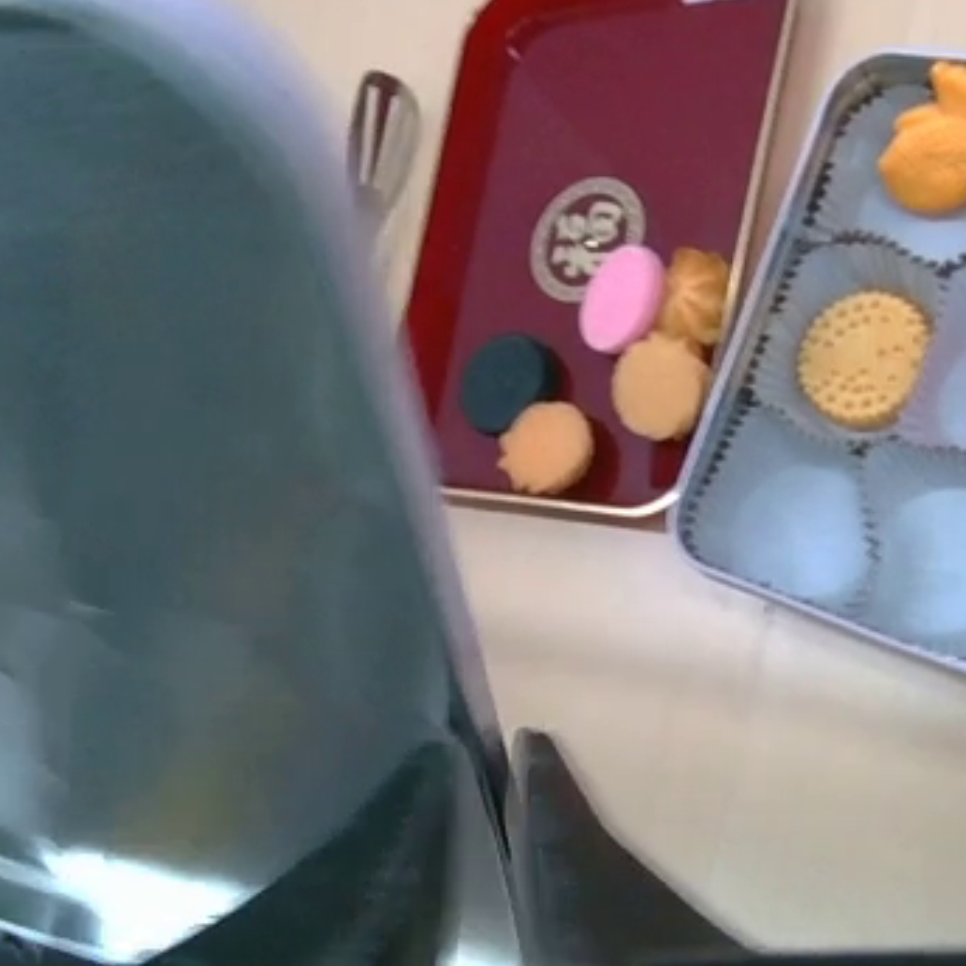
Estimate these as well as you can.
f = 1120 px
If I draw an arrow from the pink cookie at x=622, y=301 to the gripper, does it point left or right?
A) right B) left
B) left
If the image were spun half a turn in its own plane, would the pink cookie at x=622, y=301 lie to the right or left of the orange flower cookie at x=953, y=141?
A) left B) right
B) right
If the gripper moved left, as seen from its wrist camera, would that carry it toward the orange flower cookie at x=953, y=141?
A) no B) yes
A) no
